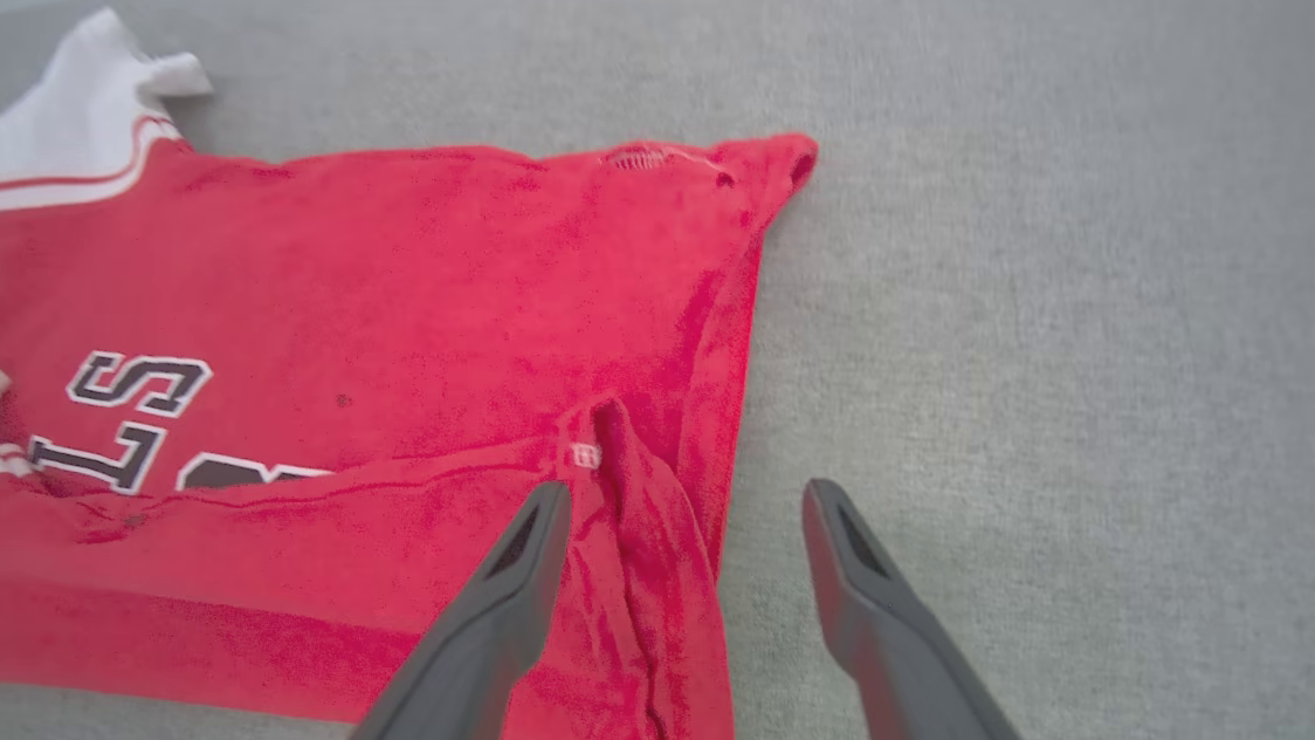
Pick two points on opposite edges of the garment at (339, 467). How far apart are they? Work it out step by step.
Real size ≈ 21.5 cm
Edges: (295, 714), (396, 151)
Apparent size = √((396 − 295)² + (714 − 151)²) = 572 px
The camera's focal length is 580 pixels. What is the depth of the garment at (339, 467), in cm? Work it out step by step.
Distance = focal length × real size ÷ apparent size = 580 × 21.5 ÷ 572 = 21.8 cm
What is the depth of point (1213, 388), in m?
0.19
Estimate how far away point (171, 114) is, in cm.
28.5
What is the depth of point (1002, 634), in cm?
17.2
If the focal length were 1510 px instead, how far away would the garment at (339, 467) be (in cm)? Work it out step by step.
Distance = focal length × real size ÷ apparent size = 1510 × 21.5 ÷ 572 = 56.8 cm
